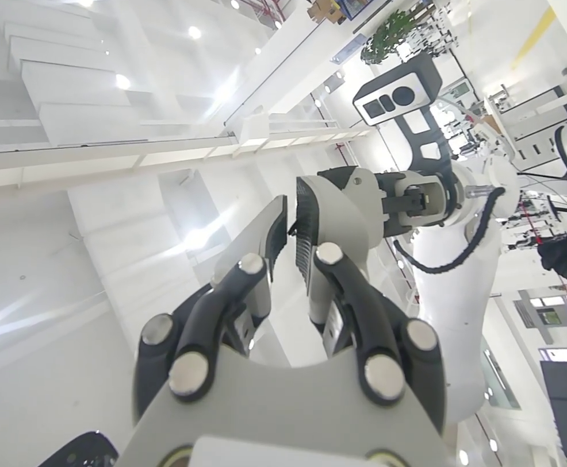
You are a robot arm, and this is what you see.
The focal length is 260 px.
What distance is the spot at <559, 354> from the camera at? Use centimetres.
Looks like 538.2 centimetres.
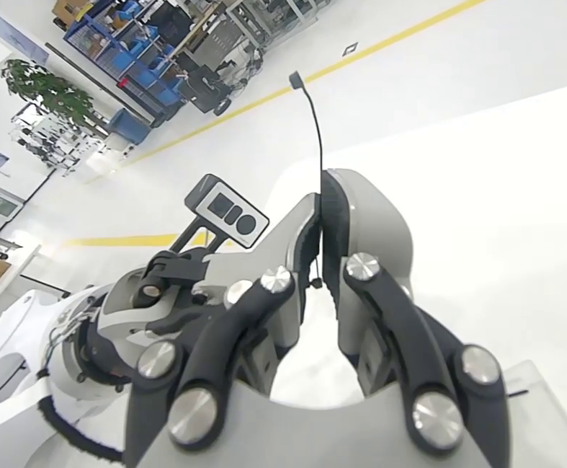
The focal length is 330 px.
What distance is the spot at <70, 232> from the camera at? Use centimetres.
Looks like 452.9 centimetres.
